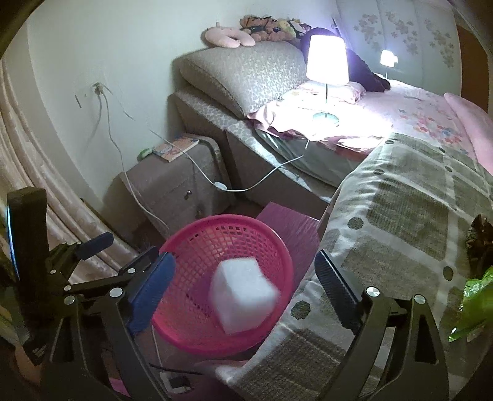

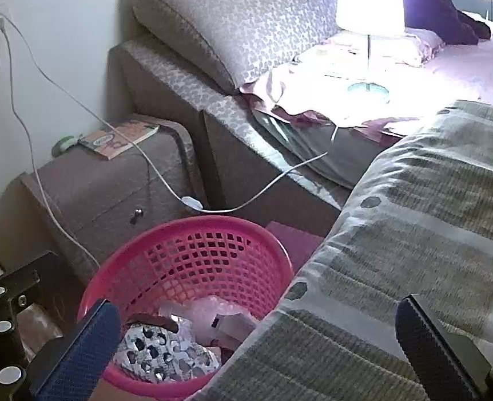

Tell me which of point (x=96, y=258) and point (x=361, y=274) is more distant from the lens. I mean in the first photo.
point (x=96, y=258)
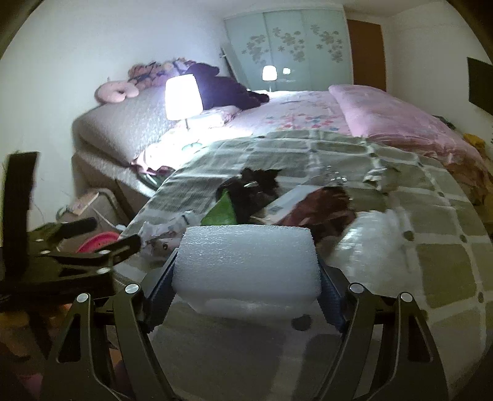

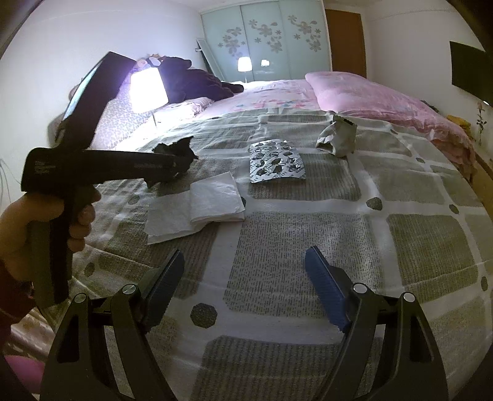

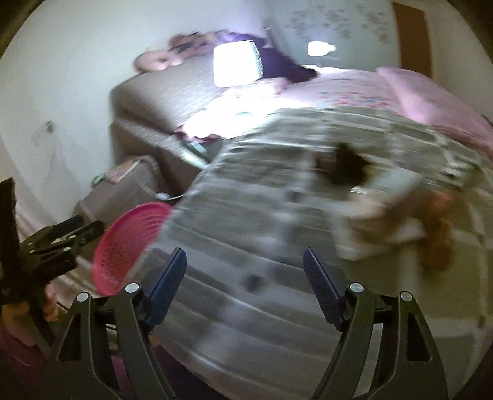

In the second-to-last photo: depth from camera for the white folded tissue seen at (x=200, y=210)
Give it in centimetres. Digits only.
15.2
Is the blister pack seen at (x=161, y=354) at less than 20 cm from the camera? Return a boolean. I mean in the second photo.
false
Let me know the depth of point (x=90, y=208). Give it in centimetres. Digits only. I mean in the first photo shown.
66.9
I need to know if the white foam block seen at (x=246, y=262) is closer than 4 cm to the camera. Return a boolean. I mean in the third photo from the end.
false
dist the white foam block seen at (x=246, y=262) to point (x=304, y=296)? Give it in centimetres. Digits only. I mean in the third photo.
3.4
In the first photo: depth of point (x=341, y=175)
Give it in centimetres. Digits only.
60.6
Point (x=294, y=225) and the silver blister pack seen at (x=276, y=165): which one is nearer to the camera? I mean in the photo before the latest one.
point (x=294, y=225)
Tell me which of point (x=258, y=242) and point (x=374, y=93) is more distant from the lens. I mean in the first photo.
point (x=374, y=93)
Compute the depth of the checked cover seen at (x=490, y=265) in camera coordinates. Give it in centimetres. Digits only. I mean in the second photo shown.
18.9
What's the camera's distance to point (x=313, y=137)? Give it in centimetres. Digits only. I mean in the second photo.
82.2
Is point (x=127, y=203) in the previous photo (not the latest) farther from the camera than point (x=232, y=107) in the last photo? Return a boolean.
false
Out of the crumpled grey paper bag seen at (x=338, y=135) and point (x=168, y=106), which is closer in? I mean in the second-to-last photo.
crumpled grey paper bag seen at (x=338, y=135)
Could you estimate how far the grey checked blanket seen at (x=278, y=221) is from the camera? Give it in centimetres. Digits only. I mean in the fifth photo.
17.8
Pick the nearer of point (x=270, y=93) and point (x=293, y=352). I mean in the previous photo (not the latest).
point (x=293, y=352)
